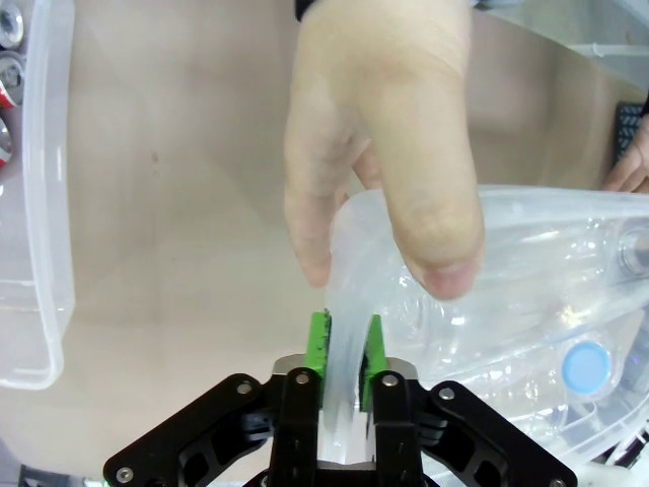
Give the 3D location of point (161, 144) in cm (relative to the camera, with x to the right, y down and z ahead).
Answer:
(-13.5, -8.7, 27.7)

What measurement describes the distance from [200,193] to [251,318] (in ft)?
0.429

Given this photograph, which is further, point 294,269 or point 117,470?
point 294,269

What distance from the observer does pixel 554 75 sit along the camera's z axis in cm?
33.3

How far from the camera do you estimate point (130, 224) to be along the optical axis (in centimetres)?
29.3

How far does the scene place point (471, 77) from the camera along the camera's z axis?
315 millimetres

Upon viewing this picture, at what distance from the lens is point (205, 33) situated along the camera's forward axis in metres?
0.254

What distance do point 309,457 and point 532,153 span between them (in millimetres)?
404

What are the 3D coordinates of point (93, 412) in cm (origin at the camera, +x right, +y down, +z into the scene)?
(-27.5, 19.5, 34.7)

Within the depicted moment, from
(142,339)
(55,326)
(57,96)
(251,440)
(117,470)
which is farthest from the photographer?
(142,339)

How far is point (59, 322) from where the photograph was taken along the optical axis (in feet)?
0.995

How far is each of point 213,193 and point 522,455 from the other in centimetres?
28.9

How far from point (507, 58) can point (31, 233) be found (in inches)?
17.56

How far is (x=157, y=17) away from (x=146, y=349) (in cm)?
31.2

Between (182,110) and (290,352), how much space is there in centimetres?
25.8

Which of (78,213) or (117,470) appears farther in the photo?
(78,213)

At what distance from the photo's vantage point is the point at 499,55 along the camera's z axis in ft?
1.024

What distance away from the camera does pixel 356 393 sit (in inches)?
4.72

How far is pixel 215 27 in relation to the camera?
0.254 metres

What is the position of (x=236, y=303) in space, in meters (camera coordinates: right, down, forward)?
(-0.084, 0.053, 0.342)

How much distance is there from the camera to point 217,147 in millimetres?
290

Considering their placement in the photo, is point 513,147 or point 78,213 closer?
point 78,213

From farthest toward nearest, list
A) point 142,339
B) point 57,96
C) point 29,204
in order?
1. point 142,339
2. point 57,96
3. point 29,204
